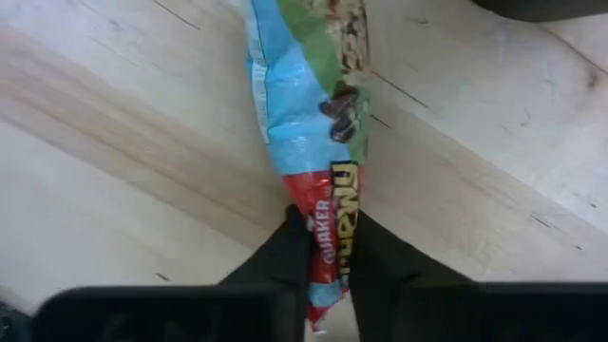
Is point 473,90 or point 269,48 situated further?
point 473,90

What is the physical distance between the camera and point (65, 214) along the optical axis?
11.2 cm

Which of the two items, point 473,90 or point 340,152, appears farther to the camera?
point 473,90

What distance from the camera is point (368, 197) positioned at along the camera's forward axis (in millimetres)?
107

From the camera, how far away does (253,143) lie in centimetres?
10.5

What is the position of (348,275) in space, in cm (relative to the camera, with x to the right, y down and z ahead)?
(1.3, 3.1, 8.9)

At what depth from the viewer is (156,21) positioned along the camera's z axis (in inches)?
3.94

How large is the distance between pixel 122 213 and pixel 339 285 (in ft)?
0.264

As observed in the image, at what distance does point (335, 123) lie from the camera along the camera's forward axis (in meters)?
0.080

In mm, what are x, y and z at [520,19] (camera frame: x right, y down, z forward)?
(68, -46, 95)

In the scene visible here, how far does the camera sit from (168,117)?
10.5cm

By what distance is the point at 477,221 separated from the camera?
0.353 ft

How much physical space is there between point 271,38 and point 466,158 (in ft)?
0.246

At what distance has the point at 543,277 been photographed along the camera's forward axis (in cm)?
11.0

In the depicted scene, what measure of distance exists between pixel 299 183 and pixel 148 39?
0.071 metres

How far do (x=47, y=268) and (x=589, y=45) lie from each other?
20.2 centimetres

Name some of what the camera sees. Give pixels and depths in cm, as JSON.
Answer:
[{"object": "multicoloured bar", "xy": [313, 114], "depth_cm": 7.9}]
